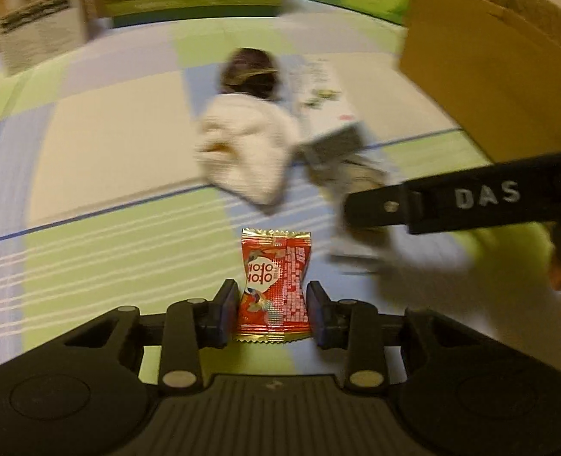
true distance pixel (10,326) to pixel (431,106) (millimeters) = 427
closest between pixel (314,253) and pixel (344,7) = pixel (314,253)
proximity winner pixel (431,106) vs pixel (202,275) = pixel (202,275)
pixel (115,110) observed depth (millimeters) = 253
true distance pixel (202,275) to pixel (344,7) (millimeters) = 580
